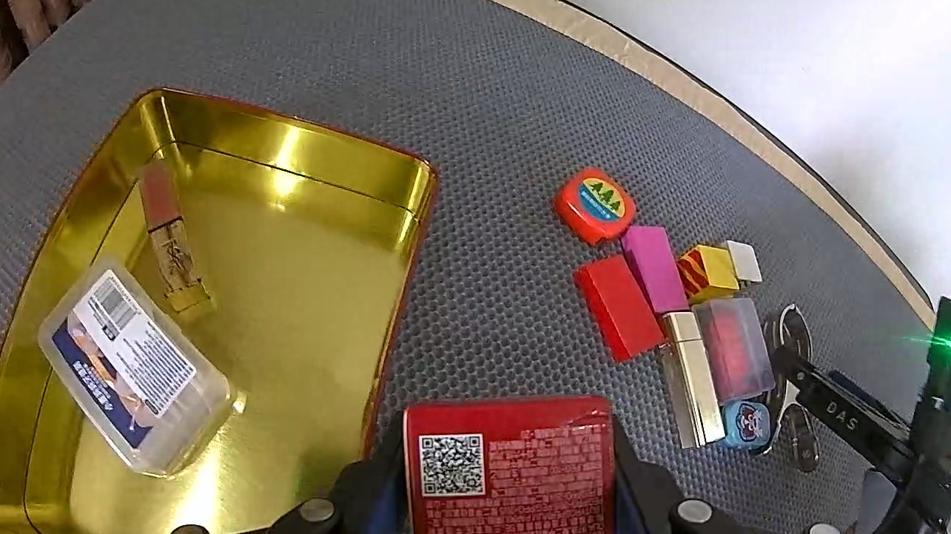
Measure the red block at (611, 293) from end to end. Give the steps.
Real size ~ 6.1 cm
Edges: (596, 261), (641, 352)
Size in pixels = sqrt((641 - 596)**2 + (352 - 261)**2) = 102 px
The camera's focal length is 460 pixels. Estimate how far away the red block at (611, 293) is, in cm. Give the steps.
Depth = focal length * real size / size in pixels = 460 * 6.1 / 102 = 27.5 cm
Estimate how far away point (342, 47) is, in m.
0.282
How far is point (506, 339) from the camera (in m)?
0.249
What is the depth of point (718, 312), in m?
0.284
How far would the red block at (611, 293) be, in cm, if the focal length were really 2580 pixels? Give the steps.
Depth = focal length * real size / size in pixels = 2580 * 6.1 / 102 = 154.3 cm
